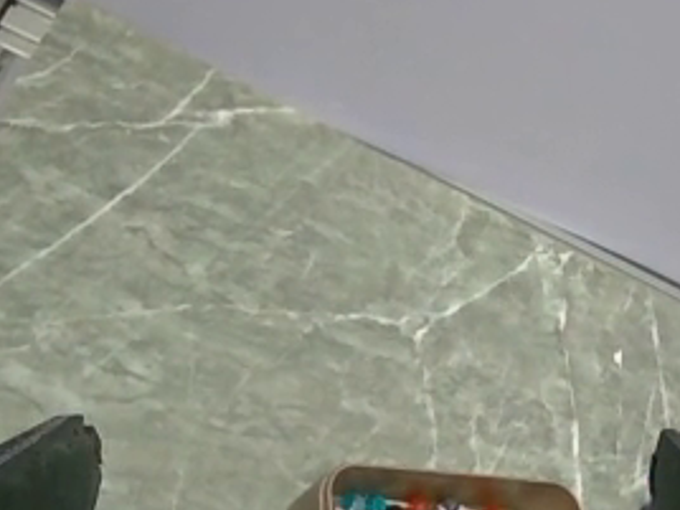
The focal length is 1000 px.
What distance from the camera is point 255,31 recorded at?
2.459ft

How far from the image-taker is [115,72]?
2.385 feet

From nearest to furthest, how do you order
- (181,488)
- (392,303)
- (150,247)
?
(181,488)
(150,247)
(392,303)

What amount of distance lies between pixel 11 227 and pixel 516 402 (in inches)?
14.52

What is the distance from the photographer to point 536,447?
0.71 m

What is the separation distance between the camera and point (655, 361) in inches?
32.20

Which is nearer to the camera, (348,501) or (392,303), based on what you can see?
(348,501)

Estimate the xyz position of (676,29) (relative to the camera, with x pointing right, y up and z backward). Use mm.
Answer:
(234, 157, -686)

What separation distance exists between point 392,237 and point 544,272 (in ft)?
0.47

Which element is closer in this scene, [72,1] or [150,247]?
[150,247]

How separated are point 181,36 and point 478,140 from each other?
0.24 m

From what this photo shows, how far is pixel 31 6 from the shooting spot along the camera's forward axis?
2.434 ft

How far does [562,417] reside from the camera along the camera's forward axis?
2.419 feet

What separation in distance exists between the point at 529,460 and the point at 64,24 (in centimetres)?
45.4

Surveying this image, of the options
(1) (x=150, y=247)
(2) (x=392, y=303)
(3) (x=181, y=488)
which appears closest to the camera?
(3) (x=181, y=488)

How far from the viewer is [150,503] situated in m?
0.57

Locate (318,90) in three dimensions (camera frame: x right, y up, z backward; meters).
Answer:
(-0.015, 0.126, -0.783)

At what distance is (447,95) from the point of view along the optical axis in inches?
30.14

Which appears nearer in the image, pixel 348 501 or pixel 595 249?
pixel 348 501

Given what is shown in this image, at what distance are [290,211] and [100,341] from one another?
183mm

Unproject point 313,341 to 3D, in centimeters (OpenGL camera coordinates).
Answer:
(-1.7, -5.9, -67.6)

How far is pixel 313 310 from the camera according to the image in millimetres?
691

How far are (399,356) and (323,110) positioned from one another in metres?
0.21
